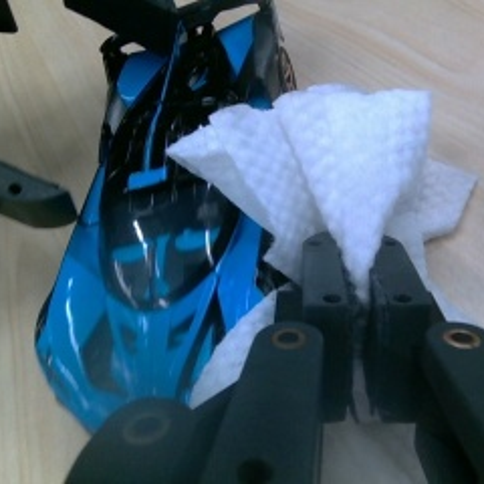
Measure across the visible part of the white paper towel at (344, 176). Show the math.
Physical size ≈ 4.7 cm
Edge pixels: (275, 240), (429, 100)
Size in the image = √((429 - 275)² + (240 - 100)²) = 208 px
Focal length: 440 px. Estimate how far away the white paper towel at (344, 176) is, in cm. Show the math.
Depth = focal length × physical size / size in the image = 440 × 4.7 / 208 = 9.9 cm
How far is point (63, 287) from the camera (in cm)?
11.3
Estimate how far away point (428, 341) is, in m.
0.066
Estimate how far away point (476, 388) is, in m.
0.056
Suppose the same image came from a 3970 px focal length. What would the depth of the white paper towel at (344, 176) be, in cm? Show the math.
Depth = focal length × physical size / size in the image = 3970 × 4.7 / 208 = 89.7 cm
